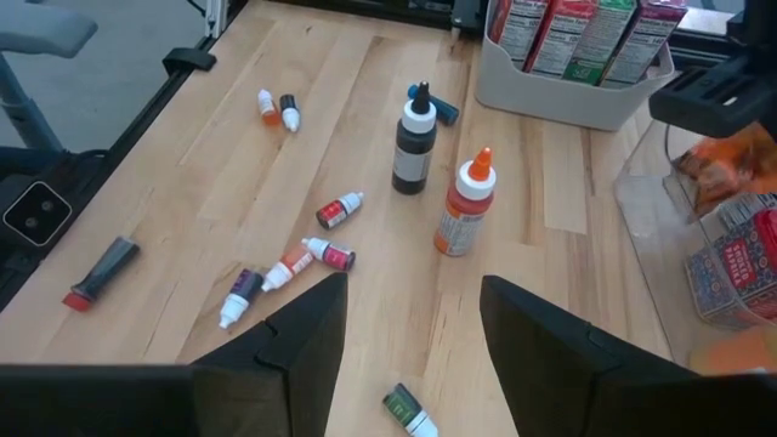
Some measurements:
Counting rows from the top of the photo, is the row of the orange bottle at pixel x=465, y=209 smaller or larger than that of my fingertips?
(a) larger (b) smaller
b
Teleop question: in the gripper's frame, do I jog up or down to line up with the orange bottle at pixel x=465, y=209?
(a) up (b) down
b
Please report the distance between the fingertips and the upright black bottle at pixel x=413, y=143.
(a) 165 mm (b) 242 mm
b
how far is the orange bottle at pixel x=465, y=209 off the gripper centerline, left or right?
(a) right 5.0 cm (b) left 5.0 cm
a
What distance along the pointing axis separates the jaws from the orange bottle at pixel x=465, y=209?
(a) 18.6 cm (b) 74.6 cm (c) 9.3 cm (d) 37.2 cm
a
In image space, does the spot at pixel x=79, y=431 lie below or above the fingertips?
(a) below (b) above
a
